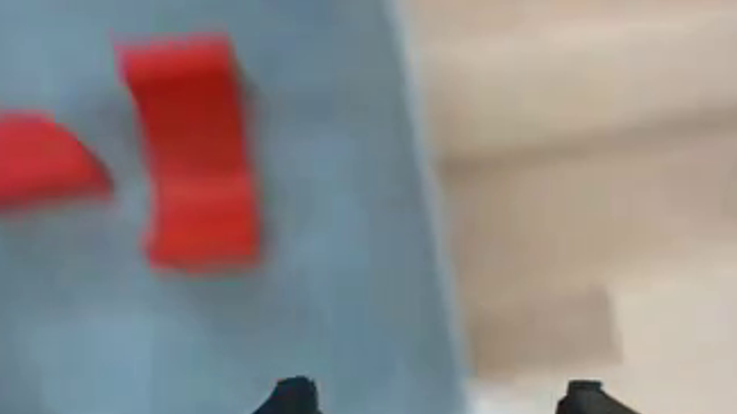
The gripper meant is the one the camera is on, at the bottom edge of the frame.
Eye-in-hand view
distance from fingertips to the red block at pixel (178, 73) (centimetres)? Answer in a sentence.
The separation between the fingertips and the red block at pixel (178, 73) measures 13.1 centimetres.

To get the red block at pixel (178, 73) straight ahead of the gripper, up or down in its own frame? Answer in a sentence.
To aim directly at the red block at pixel (178, 73), the end effector must shift, in its own frame, up.

